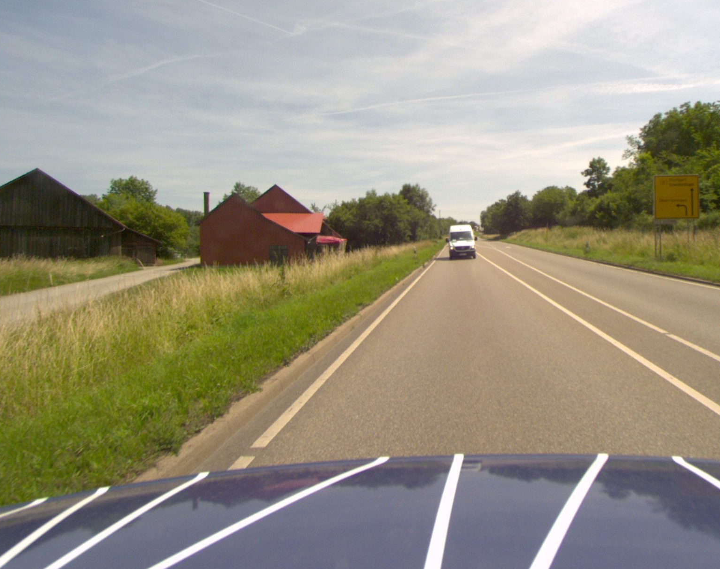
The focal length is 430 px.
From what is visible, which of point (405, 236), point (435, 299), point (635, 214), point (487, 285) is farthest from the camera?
point (405, 236)

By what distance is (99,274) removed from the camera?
112 ft

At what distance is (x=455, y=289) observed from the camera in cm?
1348

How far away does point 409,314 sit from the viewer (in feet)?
31.1

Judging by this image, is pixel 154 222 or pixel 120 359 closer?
pixel 120 359

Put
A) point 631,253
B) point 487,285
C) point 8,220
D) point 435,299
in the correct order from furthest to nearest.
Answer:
point 8,220 → point 631,253 → point 487,285 → point 435,299

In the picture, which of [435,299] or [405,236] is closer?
[435,299]

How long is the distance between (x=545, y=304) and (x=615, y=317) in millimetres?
2095

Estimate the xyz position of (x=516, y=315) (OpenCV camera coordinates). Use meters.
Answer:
(3.33, 0.69, 8.60)

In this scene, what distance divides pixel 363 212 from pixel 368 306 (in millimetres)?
55045

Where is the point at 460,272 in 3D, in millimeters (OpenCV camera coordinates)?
(4858, -526, 19648)

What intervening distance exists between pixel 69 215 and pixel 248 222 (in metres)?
15.9

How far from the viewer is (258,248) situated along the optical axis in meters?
42.1

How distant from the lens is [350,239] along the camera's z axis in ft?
203

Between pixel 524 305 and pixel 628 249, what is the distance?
18.2m

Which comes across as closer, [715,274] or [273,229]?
[715,274]

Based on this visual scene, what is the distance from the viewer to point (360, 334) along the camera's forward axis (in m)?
7.85

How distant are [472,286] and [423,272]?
669cm

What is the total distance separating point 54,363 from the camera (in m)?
6.38

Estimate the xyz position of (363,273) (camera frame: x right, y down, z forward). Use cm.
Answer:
(33, -46, 1789)

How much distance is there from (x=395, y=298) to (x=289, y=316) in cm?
419

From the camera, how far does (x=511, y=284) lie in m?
14.1

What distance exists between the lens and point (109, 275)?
116 ft
